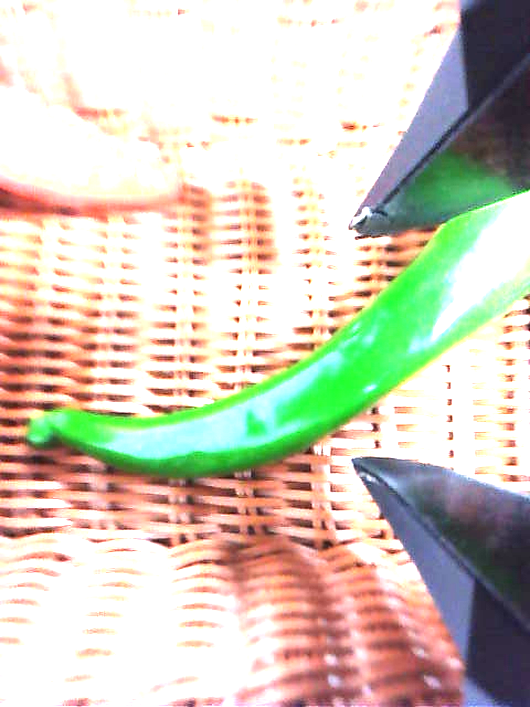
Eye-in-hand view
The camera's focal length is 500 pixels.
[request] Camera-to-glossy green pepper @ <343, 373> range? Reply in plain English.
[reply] Around 5 inches.
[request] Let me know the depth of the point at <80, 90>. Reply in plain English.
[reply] 6 inches from the camera.
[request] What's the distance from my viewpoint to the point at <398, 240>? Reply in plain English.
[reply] Estimated at 7 inches.
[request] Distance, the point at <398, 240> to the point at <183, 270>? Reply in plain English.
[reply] They're about 3 inches apart.
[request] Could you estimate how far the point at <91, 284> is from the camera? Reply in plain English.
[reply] The depth is 6 inches.
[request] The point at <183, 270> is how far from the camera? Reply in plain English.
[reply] Around 6 inches.
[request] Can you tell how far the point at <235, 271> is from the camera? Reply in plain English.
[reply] Close to 6 inches.
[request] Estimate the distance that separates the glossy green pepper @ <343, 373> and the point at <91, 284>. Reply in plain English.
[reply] Approximately 3 inches.
